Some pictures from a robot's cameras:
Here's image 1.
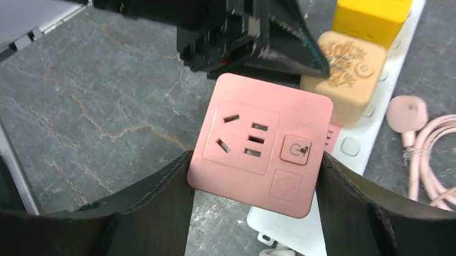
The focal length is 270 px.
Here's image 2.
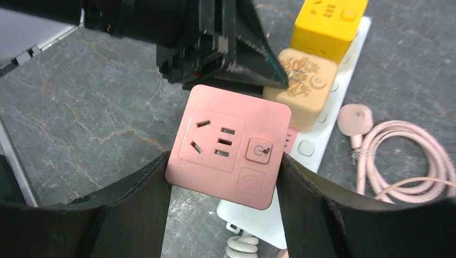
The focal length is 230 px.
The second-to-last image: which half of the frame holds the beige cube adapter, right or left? right
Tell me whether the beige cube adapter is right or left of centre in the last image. right
